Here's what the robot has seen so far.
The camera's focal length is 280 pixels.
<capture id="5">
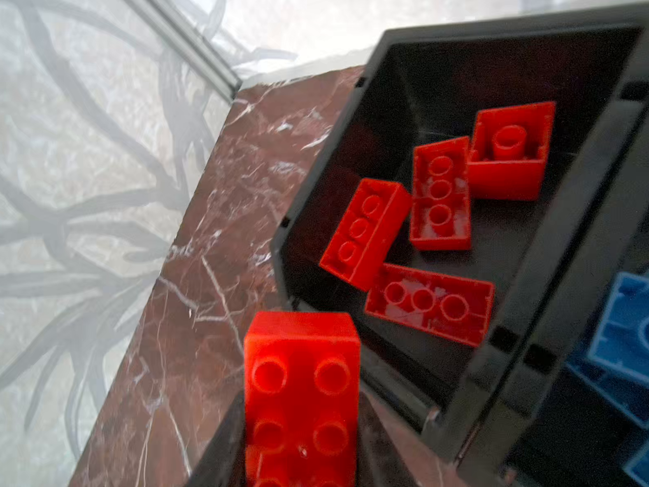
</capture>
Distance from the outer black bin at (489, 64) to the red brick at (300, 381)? 166 mm
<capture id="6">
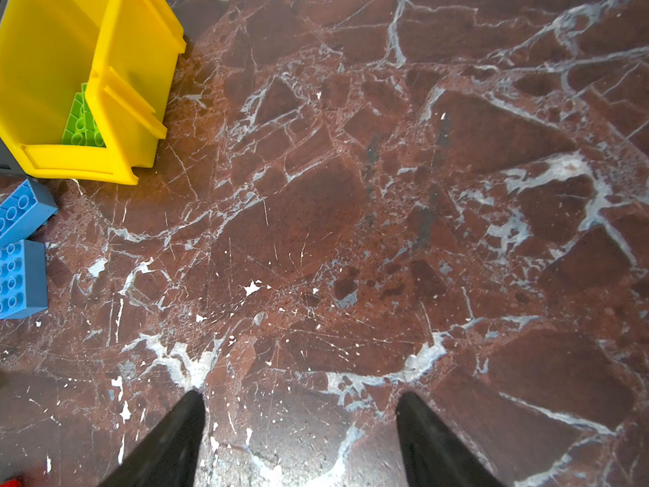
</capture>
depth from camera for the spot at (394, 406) 193 mm
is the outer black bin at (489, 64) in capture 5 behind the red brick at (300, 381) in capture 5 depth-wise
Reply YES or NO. YES
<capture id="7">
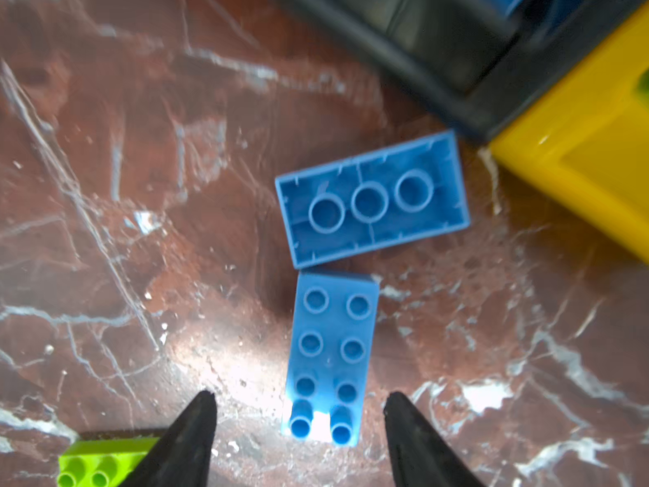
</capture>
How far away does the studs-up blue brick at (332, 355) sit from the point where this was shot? 110 mm
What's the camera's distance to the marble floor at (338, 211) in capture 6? 224 mm
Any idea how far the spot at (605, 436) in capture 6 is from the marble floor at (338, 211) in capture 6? 203 mm
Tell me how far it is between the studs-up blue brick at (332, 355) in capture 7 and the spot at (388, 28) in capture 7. 106 mm
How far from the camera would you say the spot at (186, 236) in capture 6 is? 237 mm
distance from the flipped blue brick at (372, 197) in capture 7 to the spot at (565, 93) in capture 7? 57 mm
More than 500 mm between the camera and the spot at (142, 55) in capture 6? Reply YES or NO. NO
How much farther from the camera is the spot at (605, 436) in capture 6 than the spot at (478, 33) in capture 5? 38 mm
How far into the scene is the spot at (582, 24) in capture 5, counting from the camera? 119 mm
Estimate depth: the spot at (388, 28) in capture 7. 88 mm
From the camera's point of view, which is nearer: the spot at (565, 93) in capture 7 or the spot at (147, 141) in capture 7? The spot at (565, 93) in capture 7
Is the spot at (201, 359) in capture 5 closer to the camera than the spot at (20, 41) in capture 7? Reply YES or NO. NO
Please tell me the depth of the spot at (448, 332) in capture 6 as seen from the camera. 198 mm
